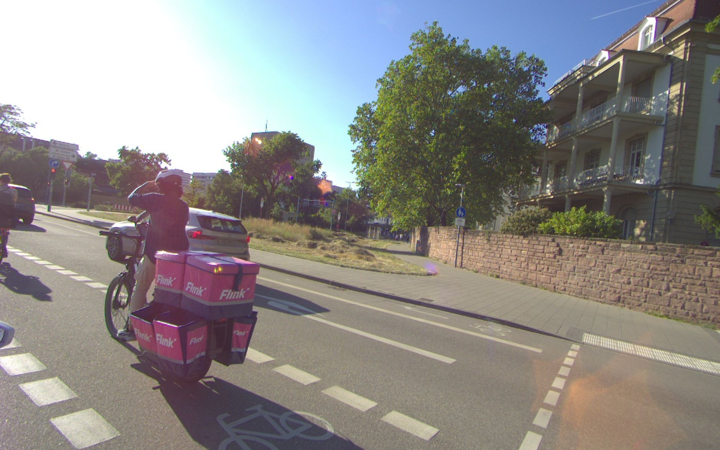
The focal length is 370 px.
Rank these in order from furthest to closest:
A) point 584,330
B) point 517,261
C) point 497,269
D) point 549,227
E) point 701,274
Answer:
point 497,269 > point 517,261 > point 549,227 > point 701,274 > point 584,330

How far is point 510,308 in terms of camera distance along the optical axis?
9.92 metres

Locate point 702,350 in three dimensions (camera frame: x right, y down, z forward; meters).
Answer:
(7.41, 2.42, 8.04)

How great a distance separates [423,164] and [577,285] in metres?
16.3

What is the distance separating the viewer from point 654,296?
1211 centimetres

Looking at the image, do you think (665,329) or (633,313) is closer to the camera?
(665,329)

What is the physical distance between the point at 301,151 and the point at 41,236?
97.6ft

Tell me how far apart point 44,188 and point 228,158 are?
40116mm

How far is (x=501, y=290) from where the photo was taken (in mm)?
13642

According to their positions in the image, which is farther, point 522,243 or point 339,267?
point 522,243

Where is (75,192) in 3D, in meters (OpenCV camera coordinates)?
(-46.86, -6.76, 60.69)

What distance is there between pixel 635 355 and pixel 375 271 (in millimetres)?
8809

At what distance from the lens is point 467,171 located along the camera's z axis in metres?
23.8

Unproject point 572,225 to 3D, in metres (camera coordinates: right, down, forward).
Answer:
(8.74, -0.38, 15.30)

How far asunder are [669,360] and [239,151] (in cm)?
4084

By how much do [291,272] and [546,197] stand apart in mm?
26588

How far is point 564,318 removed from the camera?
9676 millimetres

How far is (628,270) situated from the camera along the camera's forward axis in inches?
504

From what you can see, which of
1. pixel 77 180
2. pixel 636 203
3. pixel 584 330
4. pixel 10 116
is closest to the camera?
pixel 584 330

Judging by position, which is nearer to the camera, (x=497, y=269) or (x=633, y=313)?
(x=633, y=313)

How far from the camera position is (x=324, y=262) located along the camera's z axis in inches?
596

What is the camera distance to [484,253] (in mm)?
19224

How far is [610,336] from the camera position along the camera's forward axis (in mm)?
8452
